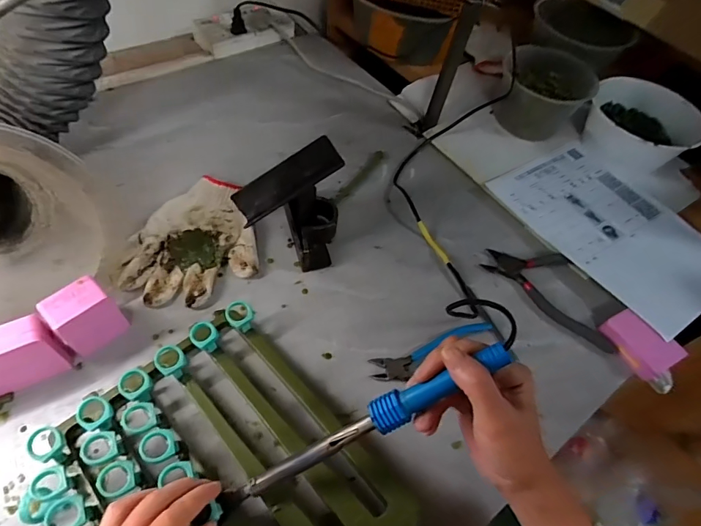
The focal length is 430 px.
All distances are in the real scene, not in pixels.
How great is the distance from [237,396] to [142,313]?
149mm

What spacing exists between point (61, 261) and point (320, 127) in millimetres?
413

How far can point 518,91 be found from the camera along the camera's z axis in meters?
0.699

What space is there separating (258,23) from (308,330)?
637 mm

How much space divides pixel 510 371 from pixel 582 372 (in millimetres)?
224

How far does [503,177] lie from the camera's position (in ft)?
2.177

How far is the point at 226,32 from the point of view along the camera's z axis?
81.5 centimetres

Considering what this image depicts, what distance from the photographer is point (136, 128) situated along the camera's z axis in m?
0.684

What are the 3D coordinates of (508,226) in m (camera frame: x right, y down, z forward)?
(0.222, -0.052, 0.609)

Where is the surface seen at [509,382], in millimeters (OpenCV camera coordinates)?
(118, 89, 321)

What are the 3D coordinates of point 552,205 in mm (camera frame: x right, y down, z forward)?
(299, -85, 640)

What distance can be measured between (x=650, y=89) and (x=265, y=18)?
2.301 ft

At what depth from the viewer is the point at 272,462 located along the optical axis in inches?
15.84

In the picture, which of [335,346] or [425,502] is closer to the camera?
[425,502]

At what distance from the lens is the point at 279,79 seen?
0.815 m

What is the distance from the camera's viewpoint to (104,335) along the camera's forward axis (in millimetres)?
455

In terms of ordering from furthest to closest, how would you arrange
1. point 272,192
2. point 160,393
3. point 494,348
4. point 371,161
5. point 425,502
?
point 371,161 > point 272,192 > point 160,393 > point 425,502 > point 494,348

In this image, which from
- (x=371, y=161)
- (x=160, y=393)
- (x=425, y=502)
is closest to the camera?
(x=425, y=502)

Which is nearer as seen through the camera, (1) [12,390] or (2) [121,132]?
(1) [12,390]

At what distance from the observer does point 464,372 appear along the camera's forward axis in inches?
11.73

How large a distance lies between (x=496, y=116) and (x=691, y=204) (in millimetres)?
362

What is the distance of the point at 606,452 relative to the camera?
0.769 meters

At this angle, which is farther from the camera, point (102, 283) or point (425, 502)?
point (102, 283)
